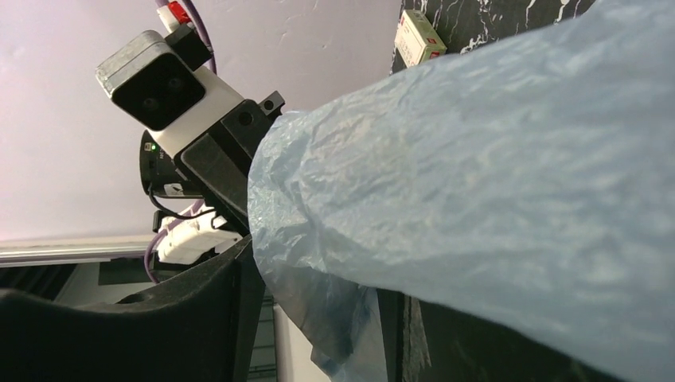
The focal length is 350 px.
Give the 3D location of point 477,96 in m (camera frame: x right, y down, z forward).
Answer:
(0.030, -0.021, 0.074)

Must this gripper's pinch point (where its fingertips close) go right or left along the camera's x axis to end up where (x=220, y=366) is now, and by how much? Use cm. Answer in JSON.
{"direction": "left", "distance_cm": 2.1}

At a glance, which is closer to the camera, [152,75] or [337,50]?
[152,75]

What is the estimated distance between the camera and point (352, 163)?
3.63 inches

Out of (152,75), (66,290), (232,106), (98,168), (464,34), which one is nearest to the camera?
(152,75)

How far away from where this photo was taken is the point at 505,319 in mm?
42

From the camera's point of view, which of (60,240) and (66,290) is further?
(66,290)

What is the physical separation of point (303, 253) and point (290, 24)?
65.8cm

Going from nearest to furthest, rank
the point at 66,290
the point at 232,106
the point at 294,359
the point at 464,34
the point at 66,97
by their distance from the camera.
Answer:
the point at 232,106, the point at 464,34, the point at 66,97, the point at 294,359, the point at 66,290

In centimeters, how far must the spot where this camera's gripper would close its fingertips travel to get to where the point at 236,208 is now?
7.1

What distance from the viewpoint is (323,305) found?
113mm

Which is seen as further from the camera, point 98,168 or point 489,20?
point 98,168

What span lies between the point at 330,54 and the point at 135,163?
475mm

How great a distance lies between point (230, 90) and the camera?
21.8 centimetres

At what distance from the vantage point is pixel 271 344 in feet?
8.53

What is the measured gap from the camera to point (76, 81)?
637 mm

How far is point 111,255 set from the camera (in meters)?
0.80

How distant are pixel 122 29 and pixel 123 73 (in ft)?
1.83

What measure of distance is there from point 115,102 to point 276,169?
0.409 ft

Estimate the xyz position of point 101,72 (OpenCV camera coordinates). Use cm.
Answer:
(-12.6, -6.5, 18.1)

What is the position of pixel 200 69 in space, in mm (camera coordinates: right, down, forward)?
(-83, -75, 207)

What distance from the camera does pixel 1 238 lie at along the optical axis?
0.77 metres

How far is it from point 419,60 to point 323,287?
0.44 metres

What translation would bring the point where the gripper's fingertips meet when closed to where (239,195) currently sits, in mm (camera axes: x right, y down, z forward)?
(-48, -17, 47)

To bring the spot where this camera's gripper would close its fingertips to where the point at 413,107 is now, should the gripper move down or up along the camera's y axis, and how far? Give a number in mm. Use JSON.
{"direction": "up", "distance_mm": 39}

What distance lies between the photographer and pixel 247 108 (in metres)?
0.20

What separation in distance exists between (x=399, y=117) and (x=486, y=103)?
0.070ft
